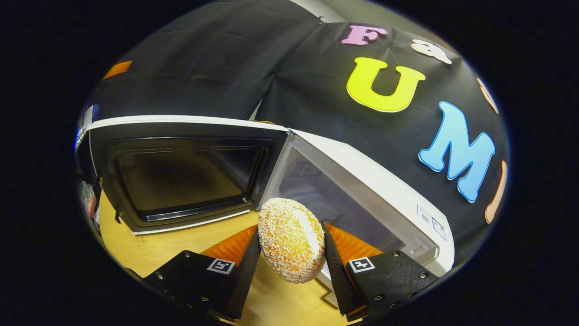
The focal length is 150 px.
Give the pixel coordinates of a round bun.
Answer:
[291, 246]

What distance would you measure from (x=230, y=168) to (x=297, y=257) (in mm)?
197

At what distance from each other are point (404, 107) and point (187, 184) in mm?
663

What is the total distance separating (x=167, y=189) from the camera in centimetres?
16.0

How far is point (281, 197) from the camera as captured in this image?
36.6 cm

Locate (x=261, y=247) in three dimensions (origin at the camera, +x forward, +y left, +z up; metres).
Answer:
(0.109, 0.025, -0.082)

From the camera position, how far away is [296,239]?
0.337ft

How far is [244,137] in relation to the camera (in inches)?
8.14

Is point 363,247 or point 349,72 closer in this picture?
point 363,247

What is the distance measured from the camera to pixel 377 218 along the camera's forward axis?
0.136 metres

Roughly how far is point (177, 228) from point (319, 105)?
0.742 metres

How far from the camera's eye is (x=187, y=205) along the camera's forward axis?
214mm

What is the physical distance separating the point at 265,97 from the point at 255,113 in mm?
133

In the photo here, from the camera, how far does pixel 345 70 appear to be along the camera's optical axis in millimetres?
521

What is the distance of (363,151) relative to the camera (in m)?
0.518

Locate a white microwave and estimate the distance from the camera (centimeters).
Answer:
(398, 198), 14.7 centimeters

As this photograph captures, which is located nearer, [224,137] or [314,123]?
[224,137]

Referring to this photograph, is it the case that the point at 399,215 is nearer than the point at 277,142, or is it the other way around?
the point at 399,215

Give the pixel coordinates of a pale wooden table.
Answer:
[149, 253]

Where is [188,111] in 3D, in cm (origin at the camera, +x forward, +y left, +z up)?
(74.4, 69.5, 42.3)
